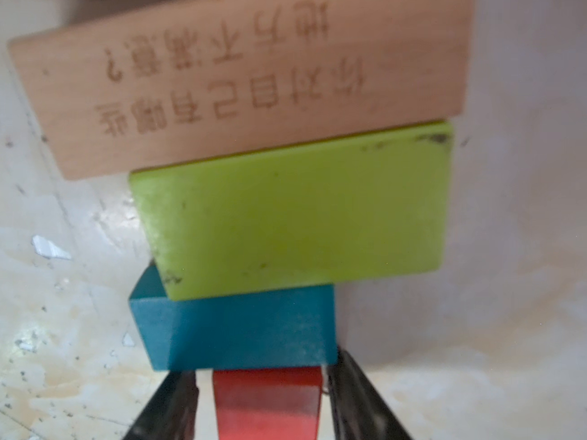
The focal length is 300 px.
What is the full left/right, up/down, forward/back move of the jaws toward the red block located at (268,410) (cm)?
0.1 cm right; 0.0 cm down; 1.1 cm back
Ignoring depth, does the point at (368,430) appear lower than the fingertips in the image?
yes
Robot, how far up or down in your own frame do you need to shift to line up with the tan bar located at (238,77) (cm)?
8.2 cm up
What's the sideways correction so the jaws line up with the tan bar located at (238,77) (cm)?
0.5 cm left
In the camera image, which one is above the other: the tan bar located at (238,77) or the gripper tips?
the tan bar located at (238,77)
